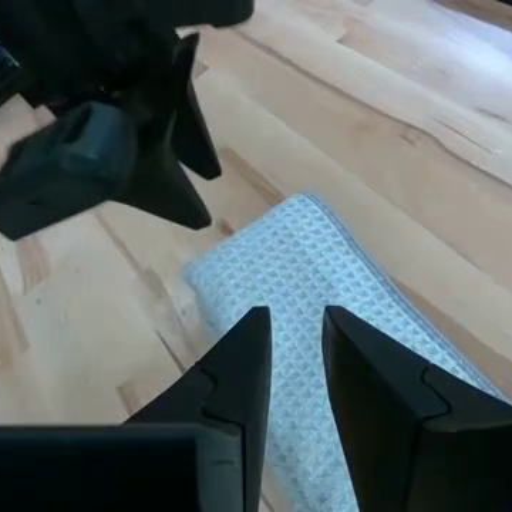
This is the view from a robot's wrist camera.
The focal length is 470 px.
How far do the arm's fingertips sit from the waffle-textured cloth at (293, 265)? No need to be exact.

19 cm.

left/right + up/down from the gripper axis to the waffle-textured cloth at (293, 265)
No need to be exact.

1 cm right, 6 cm down.

